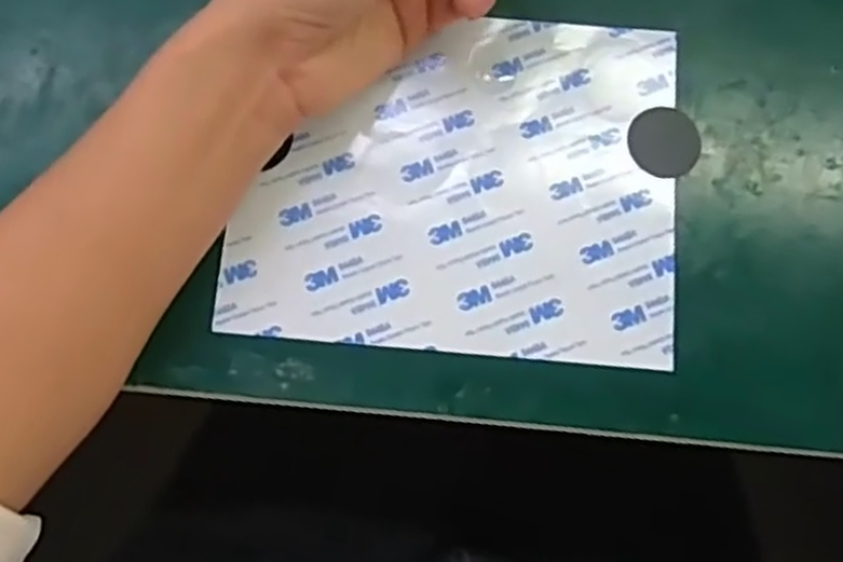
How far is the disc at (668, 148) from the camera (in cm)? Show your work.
Endpoints: (626, 142), (701, 142)
Physical size ≈ 3.0 cm
Apparent size = 701 - 626 = 75 px
Focal length ≈ 840 px
Distance from the camera = focal length * physical size / apparent size = 840 * 3.0 / 75 = 33.6 cm
